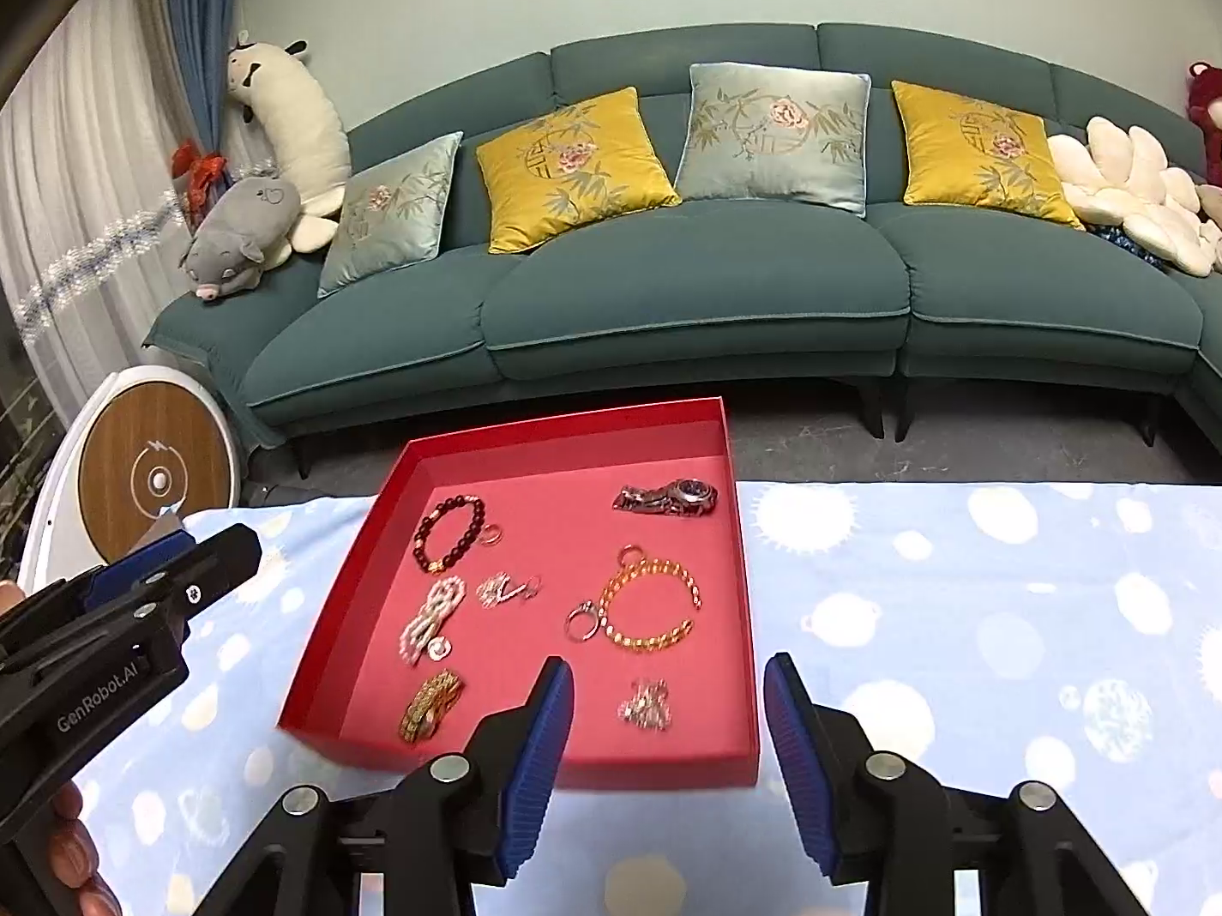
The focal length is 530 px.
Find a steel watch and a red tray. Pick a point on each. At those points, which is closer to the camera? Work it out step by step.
Steel watch: at (670, 497), depth ≈ 33.2 cm
Red tray: at (572, 495), depth ≈ 37.0 cm
Comparison: 33.2 < 37.0
Answer: steel watch
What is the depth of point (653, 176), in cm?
96.5
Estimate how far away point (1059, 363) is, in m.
0.70
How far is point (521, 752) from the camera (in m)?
0.08
